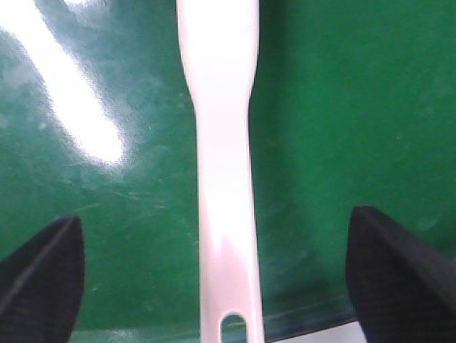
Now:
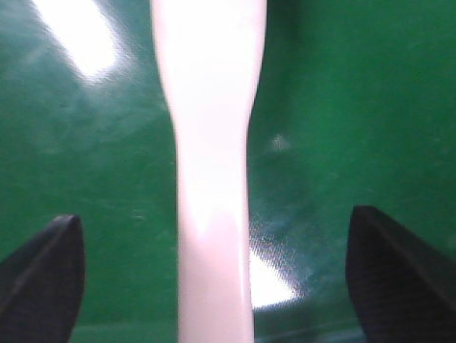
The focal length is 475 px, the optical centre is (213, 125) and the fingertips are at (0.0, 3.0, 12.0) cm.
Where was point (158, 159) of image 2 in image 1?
[177, 157]
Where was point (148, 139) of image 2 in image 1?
[169, 140]
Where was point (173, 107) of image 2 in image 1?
[195, 96]
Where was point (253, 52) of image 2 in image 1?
[249, 51]
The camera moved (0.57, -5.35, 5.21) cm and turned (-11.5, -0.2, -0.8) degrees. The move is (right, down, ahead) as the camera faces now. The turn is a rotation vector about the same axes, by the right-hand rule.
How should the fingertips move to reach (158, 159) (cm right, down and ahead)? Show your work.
In image 1: (177, 157)
Lens distortion: small
Without the rotation = (177, 157) rotated by (11.5, 0.2, 0.8) degrees = (179, 61)
Disparity in y = 61 - 159 = -98 px
Pixels from centre = 61 - 125 = -64 px
Depth = (focal length * move down - pixels from centre * move ahead) / disparity = (475 * (-5.35) - (-64) * 5.21) / (-98) = (-2541.25 - (-333.44)) / (-98) = -2207.81 / (-98) = 22.5 cm
Right of the camera = (x - centre x) * depth / focal length = (158 - 213) * 22.5 / 475 = -2.6 cm
Down from the camera = (y - centre y) * depth / focal length = (159 - 125) * 22.5 / 475 = 1.6 cm
From the fingertips = (right, down, depth) - fingertips = (-2.6, 1.6, 22.5) - (0.0, 3.0, 12.0) = (-2.6, -1.4, 10.5) cm
Between the fingers? no
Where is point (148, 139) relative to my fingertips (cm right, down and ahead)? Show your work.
In image 1: (169, 140)
Lens distortion: small
Without the rotation = (169, 140) rotated by (11.5, 0.2, 0.8) degrees = (171, 43)
Disparity in y = 43 - 139 = -96 px
Pixels from centre = 43 - 125 = -82 px
Depth = (focal length * move down - pixels from centre * move ahead) / disparity = (475 * (-5.35) - (-82) * 5.21) / (-96) = (-2541.25 - (-427.22)) / (-96) = -2114.03 / (-96) = 22.0 cm
Right of the camera = (x - centre x) * depth / focal length = (148 - 213) * 22.0 / 475 = -3.0 cm
Down from the camera = (y - centre y) * depth / focal length = (139 - 125) * 22.0 / 475 = 0.6 cm
From the fingertips = (right, down, depth) - fingertips = (-3.0, 0.6, 22.0) - (0.0, 3.0, 12.0) = (-3.0, -2.4, 10.0) cm
Between the fingers? no
